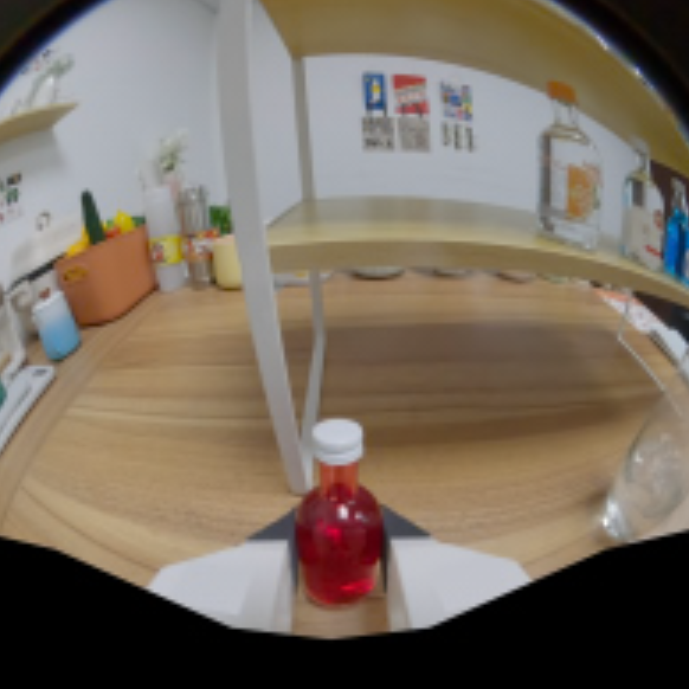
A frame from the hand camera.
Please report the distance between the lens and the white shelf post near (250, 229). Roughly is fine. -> 10 centimetres
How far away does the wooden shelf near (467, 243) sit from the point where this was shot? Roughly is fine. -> 10 centimetres
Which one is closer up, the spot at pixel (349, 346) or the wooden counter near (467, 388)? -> The wooden counter near (467, 388)
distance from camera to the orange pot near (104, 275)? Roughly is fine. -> 40 centimetres
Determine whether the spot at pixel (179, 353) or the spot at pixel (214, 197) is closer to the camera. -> The spot at pixel (179, 353)
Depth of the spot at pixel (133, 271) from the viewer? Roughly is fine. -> 47 centimetres
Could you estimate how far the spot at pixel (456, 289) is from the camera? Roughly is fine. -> 49 centimetres
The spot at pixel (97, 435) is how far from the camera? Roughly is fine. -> 22 centimetres
